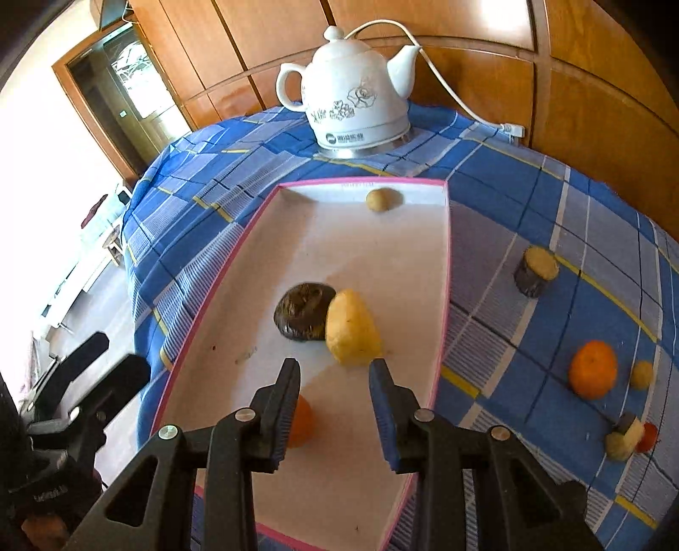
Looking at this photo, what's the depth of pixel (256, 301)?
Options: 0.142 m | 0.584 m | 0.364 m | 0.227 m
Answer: 0.227 m
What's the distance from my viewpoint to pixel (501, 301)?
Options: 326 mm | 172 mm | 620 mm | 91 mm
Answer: 172 mm
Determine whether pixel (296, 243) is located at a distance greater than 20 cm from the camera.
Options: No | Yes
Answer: Yes
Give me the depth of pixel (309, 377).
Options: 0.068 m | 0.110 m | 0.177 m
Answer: 0.177 m
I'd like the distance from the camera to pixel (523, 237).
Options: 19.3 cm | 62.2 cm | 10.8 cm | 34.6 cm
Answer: 19.3 cm
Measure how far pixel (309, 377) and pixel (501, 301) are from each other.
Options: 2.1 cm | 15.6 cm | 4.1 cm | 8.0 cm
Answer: 15.6 cm
